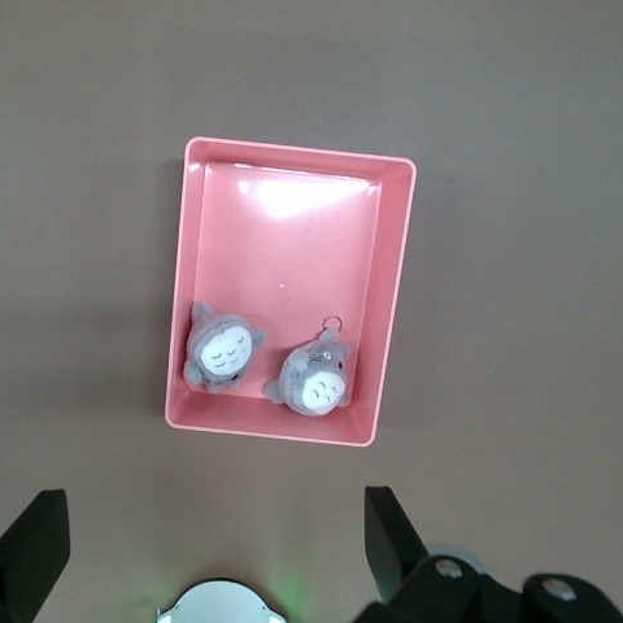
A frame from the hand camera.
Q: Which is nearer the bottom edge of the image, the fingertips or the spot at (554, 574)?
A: The spot at (554, 574) is closer to the bottom edge than the fingertips.
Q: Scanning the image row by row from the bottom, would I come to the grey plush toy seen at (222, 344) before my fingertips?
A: No.
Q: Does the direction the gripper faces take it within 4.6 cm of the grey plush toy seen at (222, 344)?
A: Yes
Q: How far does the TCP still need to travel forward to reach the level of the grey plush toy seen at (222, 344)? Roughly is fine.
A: 43 cm ahead.
